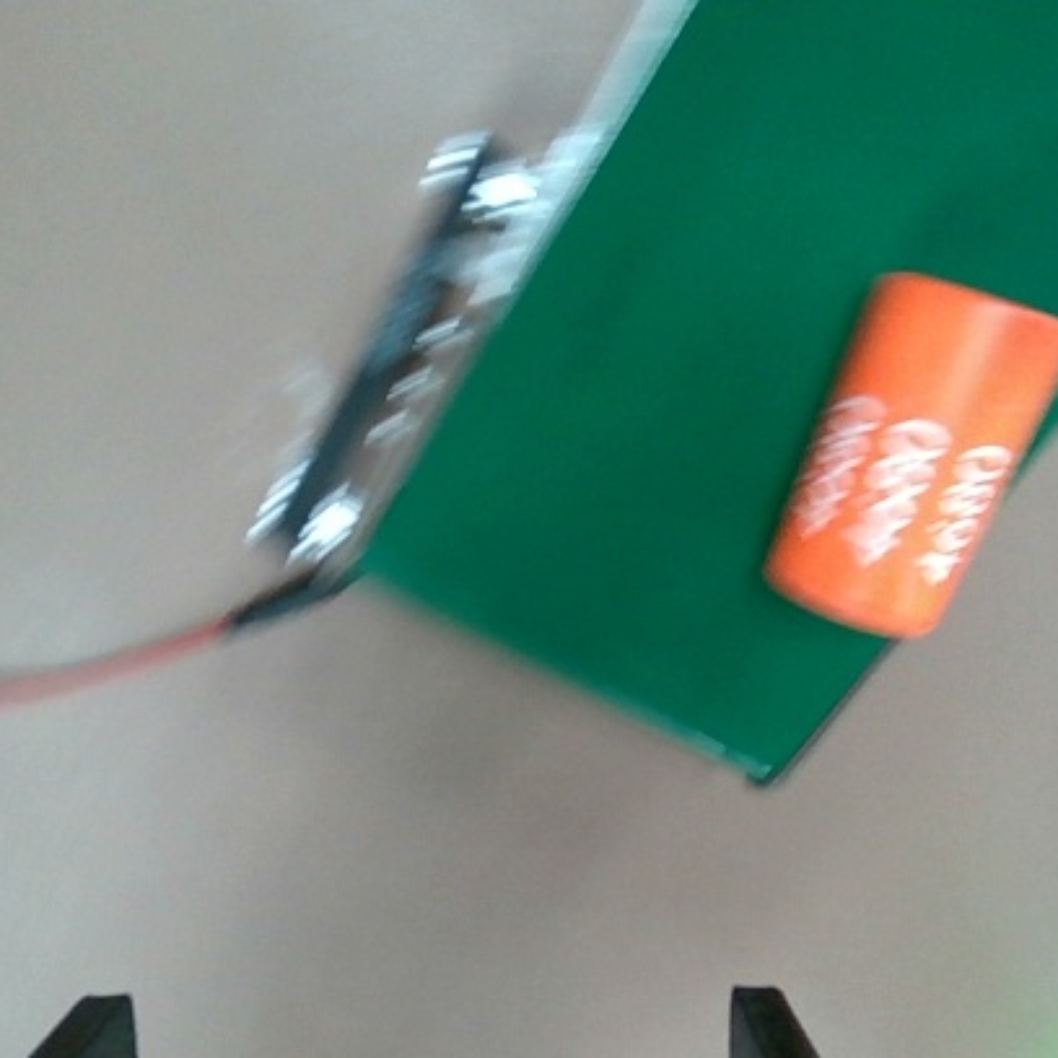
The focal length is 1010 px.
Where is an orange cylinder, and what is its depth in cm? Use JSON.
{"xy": [952, 369], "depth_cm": 24.0}
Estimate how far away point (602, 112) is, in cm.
23.7
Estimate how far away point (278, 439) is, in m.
0.336
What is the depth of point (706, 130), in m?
0.238
